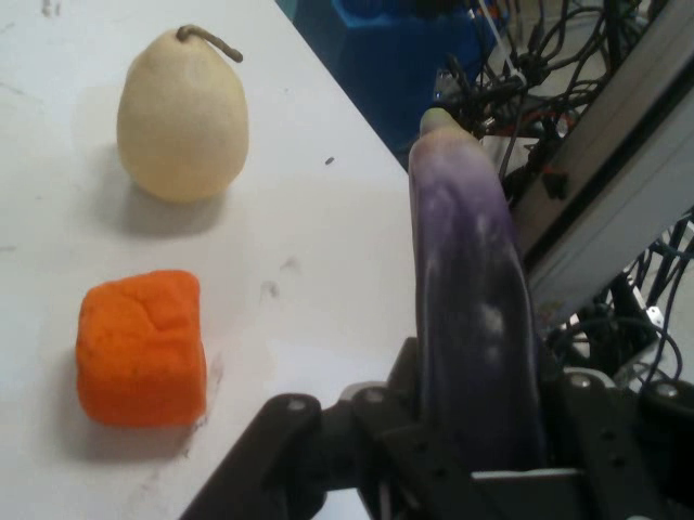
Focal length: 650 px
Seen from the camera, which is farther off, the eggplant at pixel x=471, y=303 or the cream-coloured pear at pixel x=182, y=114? That's the cream-coloured pear.
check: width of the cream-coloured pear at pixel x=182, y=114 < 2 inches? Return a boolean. false
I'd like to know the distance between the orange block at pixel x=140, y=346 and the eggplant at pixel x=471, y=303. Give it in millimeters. Looks like 145 millimeters.
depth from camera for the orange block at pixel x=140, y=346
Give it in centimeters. Close to 25.3 centimeters.
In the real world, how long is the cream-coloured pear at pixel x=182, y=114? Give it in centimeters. Roughly 8.7 centimeters at its longest.
